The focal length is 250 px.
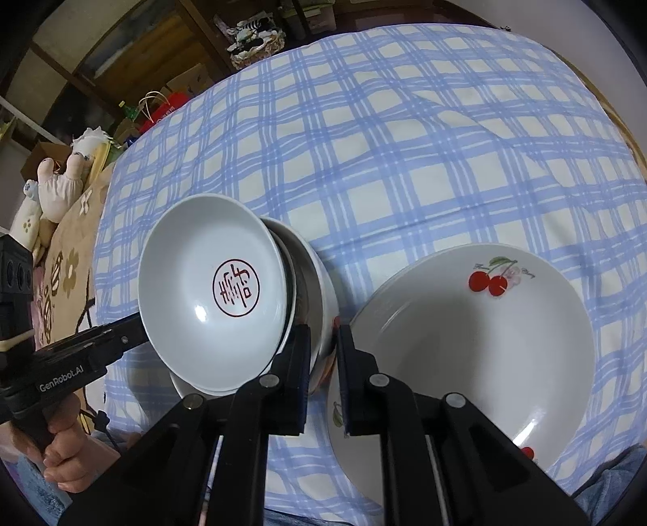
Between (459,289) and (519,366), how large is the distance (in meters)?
0.075

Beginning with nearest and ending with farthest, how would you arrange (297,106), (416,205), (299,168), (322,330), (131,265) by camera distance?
(322,330), (416,205), (299,168), (297,106), (131,265)

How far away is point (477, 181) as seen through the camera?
0.156 m

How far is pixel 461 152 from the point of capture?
159 mm

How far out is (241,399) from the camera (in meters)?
0.069

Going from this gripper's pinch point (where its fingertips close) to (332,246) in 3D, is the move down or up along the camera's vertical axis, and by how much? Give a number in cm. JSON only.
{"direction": "up", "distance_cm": 5.3}

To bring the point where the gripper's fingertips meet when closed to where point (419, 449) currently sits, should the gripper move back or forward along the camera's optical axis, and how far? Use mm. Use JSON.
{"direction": "back", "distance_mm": 81}

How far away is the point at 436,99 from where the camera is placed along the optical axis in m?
0.193

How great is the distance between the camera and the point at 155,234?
0.130m

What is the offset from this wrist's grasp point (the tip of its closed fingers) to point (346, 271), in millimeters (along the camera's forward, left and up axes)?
(49, -16, 34)

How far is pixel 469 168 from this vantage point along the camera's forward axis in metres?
0.157

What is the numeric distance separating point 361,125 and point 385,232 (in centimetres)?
10.5

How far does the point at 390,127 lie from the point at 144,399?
0.386 meters

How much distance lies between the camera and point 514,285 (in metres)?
0.126

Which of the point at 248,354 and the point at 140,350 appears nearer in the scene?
the point at 248,354

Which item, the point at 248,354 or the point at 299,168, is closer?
the point at 248,354

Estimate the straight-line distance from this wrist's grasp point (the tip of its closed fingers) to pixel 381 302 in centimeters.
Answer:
3.8

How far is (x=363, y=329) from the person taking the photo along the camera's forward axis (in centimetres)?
14.2

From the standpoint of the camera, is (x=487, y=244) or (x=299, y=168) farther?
(x=299, y=168)

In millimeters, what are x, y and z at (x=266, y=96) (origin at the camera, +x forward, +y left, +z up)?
(256, 72, 218)

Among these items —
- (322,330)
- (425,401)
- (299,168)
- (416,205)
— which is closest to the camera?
(425,401)

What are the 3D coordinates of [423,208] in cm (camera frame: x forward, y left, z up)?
(16.8, -7.3, 4.3)

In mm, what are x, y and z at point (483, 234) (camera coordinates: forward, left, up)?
(152, -115, 25)

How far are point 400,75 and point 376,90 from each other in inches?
1.77

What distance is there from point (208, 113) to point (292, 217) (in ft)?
0.815

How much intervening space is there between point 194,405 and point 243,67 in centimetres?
128.8

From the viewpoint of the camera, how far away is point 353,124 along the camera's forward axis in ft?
0.664
